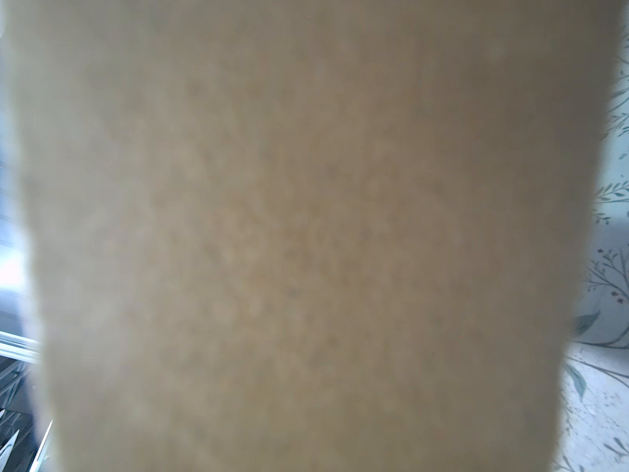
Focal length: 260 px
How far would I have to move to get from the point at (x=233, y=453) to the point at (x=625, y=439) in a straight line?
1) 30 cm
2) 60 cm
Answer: 1) 30 cm
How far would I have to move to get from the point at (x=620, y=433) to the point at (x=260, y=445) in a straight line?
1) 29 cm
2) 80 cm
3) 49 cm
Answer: 1) 29 cm
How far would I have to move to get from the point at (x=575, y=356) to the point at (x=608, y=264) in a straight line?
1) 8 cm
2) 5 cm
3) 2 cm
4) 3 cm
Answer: 1) 8 cm
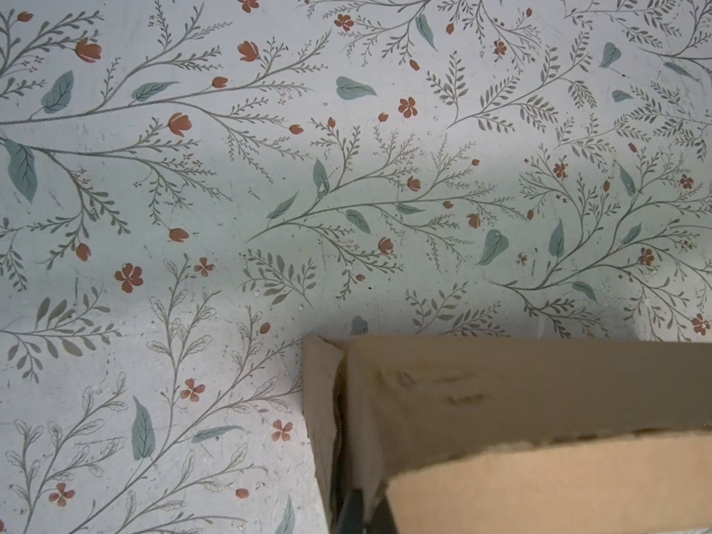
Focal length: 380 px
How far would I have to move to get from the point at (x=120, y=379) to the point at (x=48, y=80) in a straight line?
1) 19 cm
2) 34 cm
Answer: 1) 19 cm
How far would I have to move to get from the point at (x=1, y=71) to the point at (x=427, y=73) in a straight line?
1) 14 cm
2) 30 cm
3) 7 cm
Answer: 2) 30 cm
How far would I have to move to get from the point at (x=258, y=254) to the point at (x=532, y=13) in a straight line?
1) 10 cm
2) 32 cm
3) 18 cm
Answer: 2) 32 cm
